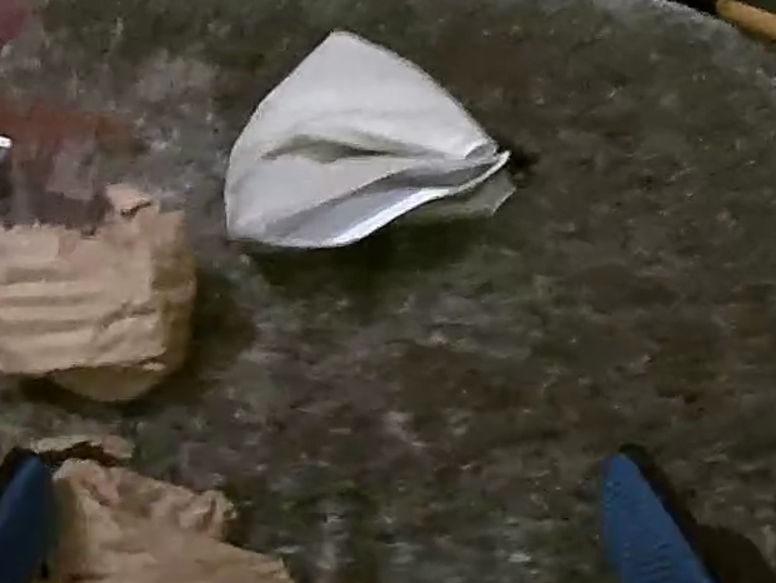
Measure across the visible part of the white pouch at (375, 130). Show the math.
Physical size ≈ 7.2 cm
Edge pixels: (228, 165), (465, 110)
Apparent size = √((465 − 228)² + (165 − 110)²) = 243 px
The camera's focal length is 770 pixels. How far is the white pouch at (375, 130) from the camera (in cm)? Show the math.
Distance from the camera = focal length × physical size ÷ apparent size = 770 × 7.2 ÷ 243 = 22.8 cm
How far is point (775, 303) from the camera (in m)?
0.208
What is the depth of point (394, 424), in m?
0.178
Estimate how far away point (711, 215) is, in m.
0.241
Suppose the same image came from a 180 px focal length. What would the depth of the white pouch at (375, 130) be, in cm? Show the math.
Distance from the camera = focal length × physical size ÷ apparent size = 180 × 7.2 ÷ 243 = 5.3 cm
